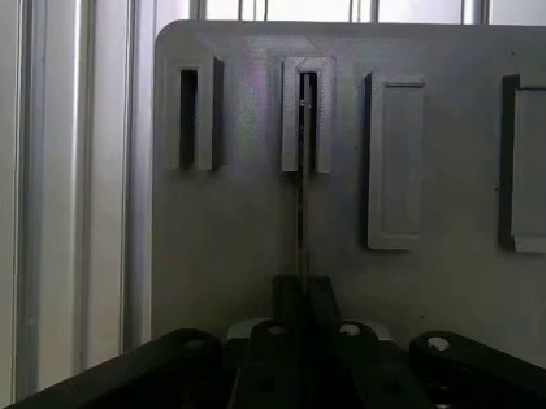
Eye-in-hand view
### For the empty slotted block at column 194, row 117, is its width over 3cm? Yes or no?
no

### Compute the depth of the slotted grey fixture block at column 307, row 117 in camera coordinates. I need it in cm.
approximately 15.4cm

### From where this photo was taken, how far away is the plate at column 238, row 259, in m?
approximately 0.176m

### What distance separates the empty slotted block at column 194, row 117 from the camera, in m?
approximately 0.158m

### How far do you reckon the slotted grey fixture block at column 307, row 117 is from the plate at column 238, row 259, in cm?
approximately 5.7cm

